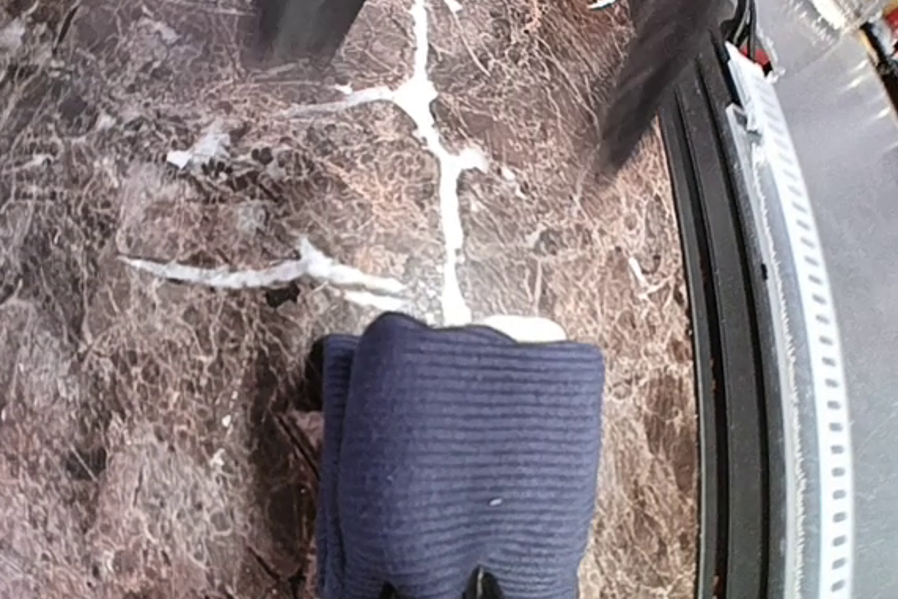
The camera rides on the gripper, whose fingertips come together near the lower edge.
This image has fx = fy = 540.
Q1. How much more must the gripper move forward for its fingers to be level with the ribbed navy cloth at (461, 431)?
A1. 0.8 cm

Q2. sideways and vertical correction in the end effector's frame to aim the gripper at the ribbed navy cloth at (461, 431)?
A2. right by 0.3 cm, up by 3.5 cm

